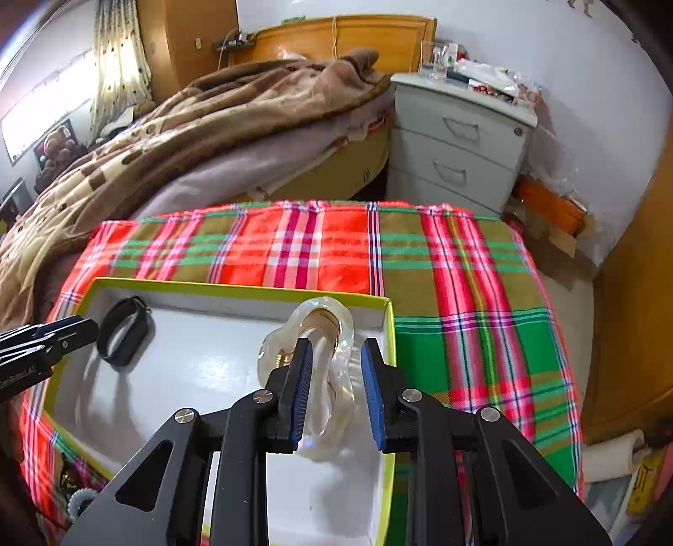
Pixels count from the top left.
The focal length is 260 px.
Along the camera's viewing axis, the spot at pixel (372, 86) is 57.1 centimeters out.
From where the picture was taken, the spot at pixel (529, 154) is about 60.4 centimeters away.
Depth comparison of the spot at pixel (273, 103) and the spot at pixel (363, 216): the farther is the spot at pixel (273, 103).
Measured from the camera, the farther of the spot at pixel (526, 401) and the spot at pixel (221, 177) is the spot at pixel (221, 177).
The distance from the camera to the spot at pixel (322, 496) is 10.9 centimeters.
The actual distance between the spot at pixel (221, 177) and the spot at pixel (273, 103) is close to 45.8 centimeters.
